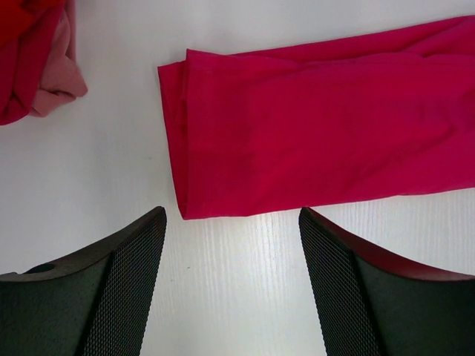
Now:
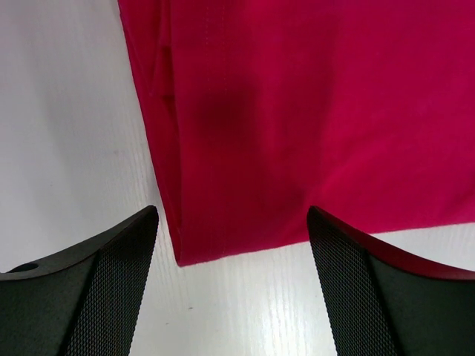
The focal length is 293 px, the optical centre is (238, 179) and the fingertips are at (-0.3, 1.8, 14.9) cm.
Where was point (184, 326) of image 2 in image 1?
[183, 283]
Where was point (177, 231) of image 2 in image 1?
[184, 205]
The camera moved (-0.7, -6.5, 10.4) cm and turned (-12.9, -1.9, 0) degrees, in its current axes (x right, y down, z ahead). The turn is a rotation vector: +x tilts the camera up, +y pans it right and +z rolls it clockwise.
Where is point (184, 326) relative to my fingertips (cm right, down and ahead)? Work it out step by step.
Same point in image 1: (183, 283)
Lens distortion: small
Without the rotation = (183, 283) rotated by (12.9, 1.9, 0) degrees = (196, 213)
Disparity in y = 213 - 326 = -113 px
Pixels from centre = 213 - 179 = 34 px
Depth = (focal length × move down - pixels from centre × move ahead) / disparity = (293 × (-6.5) - 34 × 10.4) / (-113) = (-1904.5 - 353.6) / (-113) = -2258.1 / (-113) = 20.0 cm
Right of the camera = (x - centre x) × depth / focal length = (184 - 238) × 20.0 / 293 = -3.7 cm
Down from the camera = (y - centre y) × depth / focal length = (326 - 179) × 20.0 / 293 = 10.0 cm
From the fingertips = (right, down, depth) - fingertips = (-3.7, 10.0, 20.0) - (-0.3, 1.8, 14.9) = (-3.4, 8.2, 5.1) cm
Would the fingertips close on that exact spot? no
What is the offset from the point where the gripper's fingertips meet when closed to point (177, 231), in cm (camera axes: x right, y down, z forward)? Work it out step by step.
Same point in image 1: (184, 205)
Lens distortion: small
Without the rotation = (184, 205) rotated by (12.9, 1.9, 0) degrees = (194, 139)
Disparity in y = 139 - 231 = -92 px
Pixels from centre = 139 - 179 = -40 px
Depth = (focal length × move down - pixels from centre × move ahead) / disparity = (293 × (-6.5) - (-40) × 10.4) / (-92) = (-1904.5 - (-416)) / (-92) = -1488.5 / (-92) = 16.2 cm
Right of the camera = (x - centre x) × depth / focal length = (177 - 238) × 16.2 / 293 = -3.4 cm
Down from the camera = (y - centre y) × depth / focal length = (231 - 179) × 16.2 / 293 = 2.9 cm
From the fingertips = (right, down, depth) - fingertips = (-3.4, 2.9, 16.2) - (-0.3, 1.8, 14.9) = (-3.1, 1.1, 1.3) cm
Would the fingertips close on that exact spot? maybe
